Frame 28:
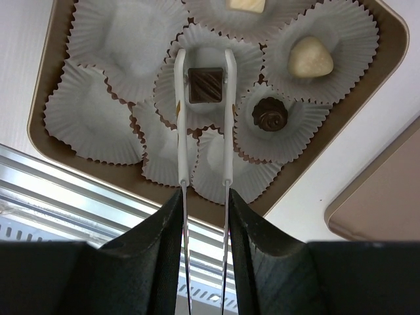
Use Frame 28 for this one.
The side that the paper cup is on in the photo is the right.
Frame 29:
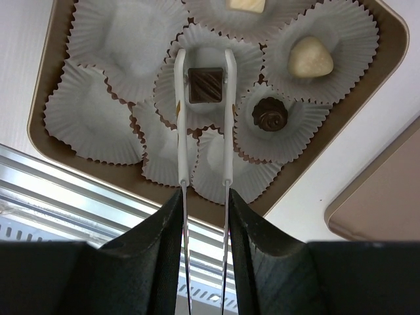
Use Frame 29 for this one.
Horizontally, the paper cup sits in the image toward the right.
